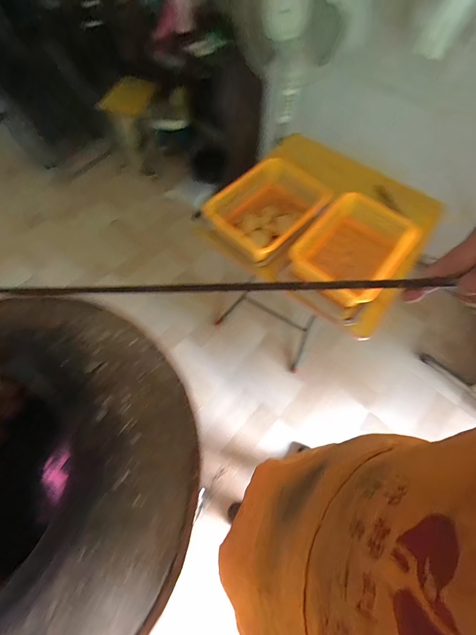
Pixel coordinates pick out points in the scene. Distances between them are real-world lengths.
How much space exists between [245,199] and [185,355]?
28.01 inches

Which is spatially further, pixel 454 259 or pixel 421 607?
pixel 454 259

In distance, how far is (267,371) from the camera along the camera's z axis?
147.4 centimetres

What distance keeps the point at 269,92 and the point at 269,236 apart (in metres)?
1.14

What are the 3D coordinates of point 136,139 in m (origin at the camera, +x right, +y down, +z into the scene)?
(-0.803, -1.401, 2.417)

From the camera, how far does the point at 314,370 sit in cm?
152.7

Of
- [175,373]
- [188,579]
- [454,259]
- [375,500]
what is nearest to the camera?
[454,259]

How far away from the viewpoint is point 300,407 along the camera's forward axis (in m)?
1.46

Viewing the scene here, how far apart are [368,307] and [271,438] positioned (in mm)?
806

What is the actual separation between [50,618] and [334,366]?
1352 millimetres

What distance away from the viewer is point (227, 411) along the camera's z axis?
1390mm

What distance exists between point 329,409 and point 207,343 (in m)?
0.67

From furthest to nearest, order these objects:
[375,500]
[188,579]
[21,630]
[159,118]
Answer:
1. [159,118]
2. [188,579]
3. [21,630]
4. [375,500]

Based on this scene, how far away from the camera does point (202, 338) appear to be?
142.2cm

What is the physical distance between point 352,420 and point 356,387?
0.16 m

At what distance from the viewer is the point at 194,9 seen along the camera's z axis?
171.7 centimetres

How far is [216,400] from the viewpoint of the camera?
4.563 feet

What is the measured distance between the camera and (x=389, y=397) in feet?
4.92

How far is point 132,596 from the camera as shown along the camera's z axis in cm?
46.6

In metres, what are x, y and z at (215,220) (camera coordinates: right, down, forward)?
(-0.072, -0.313, 0.983)

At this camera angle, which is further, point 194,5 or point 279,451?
point 194,5

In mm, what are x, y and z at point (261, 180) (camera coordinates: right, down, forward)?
(87, -497, 1112)

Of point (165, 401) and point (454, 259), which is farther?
point (165, 401)
